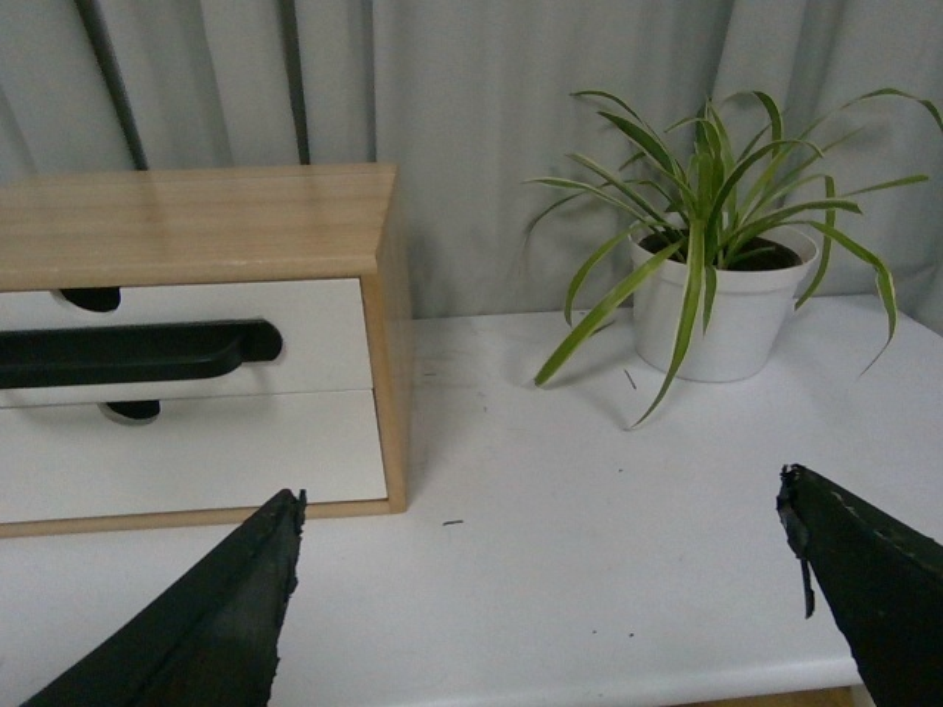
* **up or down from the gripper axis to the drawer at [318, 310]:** down
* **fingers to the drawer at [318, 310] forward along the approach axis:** 24.8 cm
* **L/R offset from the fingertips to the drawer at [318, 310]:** 10.2 cm left
